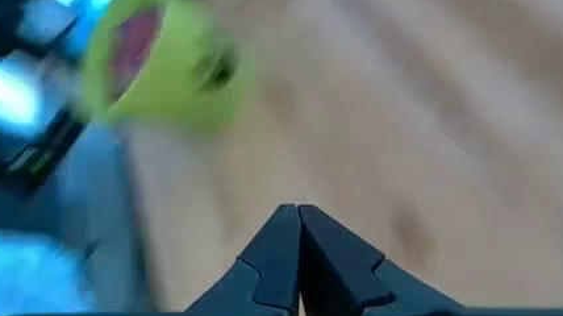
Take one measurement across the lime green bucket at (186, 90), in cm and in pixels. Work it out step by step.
Real span ≈ 14.8 cm
Edges: (91, 39), (232, 50)
Apparent span = sqrt((232 - 91)^2 + (50 - 39)^2) = 141 px
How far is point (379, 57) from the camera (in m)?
0.332
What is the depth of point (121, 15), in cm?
43.7
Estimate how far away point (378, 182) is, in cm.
30.2
